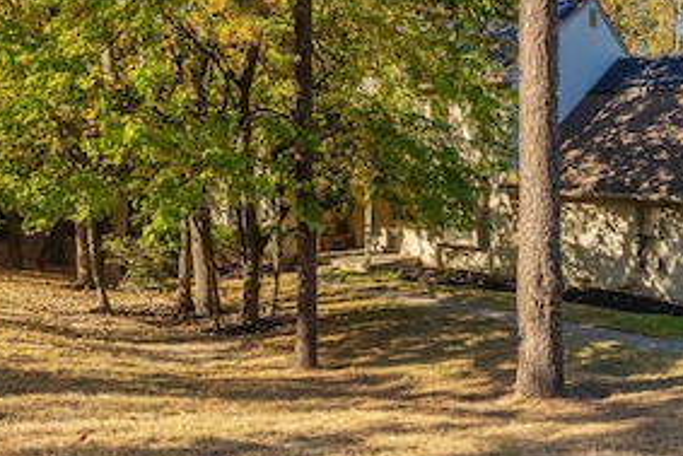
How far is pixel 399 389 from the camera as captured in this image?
30.6ft

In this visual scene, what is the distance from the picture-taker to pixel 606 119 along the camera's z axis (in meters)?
17.4

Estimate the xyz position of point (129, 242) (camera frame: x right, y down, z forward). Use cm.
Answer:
(-408, 21, 1593)

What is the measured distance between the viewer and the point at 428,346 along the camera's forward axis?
12.1 metres

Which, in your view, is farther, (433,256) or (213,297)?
(433,256)

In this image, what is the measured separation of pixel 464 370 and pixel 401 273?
372 inches

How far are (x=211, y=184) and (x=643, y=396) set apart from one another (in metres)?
6.77

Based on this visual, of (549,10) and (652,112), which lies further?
(652,112)

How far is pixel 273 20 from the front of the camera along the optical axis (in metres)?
10.2

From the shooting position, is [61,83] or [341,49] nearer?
[61,83]

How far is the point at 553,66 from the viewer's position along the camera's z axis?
7.67m

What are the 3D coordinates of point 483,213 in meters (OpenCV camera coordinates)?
(3.50, -0.35, 17.22)

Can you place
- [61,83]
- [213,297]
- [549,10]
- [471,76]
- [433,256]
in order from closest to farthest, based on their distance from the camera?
[549,10], [61,83], [471,76], [213,297], [433,256]

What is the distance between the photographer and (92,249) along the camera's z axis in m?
15.1

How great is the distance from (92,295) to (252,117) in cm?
757

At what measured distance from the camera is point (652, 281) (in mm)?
14671

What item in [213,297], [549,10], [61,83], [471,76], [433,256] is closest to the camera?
[549,10]

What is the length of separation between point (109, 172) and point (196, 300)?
4403 mm

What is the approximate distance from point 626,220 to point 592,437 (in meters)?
10.1

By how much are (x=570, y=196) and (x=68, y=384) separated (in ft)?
37.7

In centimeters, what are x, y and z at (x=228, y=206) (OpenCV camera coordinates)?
(-169, -39, 1217)

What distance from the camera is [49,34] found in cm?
931

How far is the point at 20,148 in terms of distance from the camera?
11943mm
